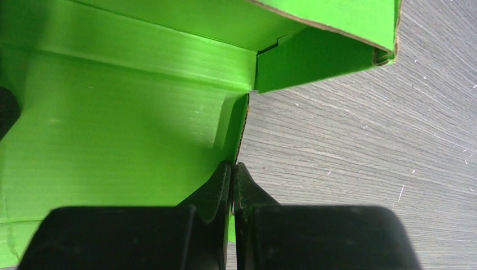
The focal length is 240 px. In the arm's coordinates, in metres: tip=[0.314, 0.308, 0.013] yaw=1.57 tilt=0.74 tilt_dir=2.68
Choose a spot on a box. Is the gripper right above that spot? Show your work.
Box: pixel (130, 74)
Where the gripper would land: (228, 165)
Error right in the picture ≈ -0.052 m
Error up in the picture ≈ 0.054 m
Picture right, in the arm's axes = (cos(yaw), sin(yaw)) = (cos(1.57), sin(1.57)) = (0.001, 1.000)
Picture up, in the arm's axes = (-sin(yaw), cos(yaw)) = (-1.000, 0.001)
Move = error right · picture right + error up · picture up = -0.052 · (0.001, 1.000) + 0.054 · (-1.000, 0.001) = (-0.054, -0.052) m
Goal = tip + move = (0.314, 0.308) + (-0.054, -0.052) = (0.260, 0.256) m
Length of the move = √((-0.054)² + (-0.052)²) = 0.075 m
Lined up (within 0.02 m)? 0.075 ≥ 0.02, so no
